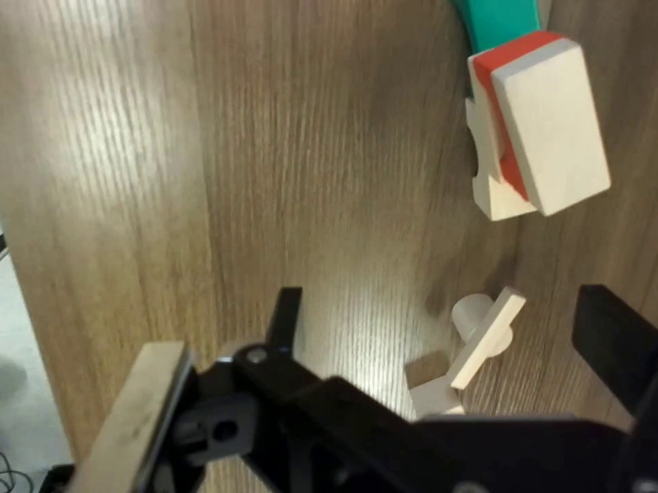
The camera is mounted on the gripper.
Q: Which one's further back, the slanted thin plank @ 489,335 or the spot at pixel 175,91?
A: the slanted thin plank @ 489,335
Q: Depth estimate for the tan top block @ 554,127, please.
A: 184 millimeters
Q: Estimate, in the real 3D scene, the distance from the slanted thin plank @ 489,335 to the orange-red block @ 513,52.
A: 170 millimeters
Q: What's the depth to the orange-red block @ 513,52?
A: 196 millimeters
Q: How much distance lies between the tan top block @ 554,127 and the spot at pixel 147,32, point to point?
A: 186 millimeters
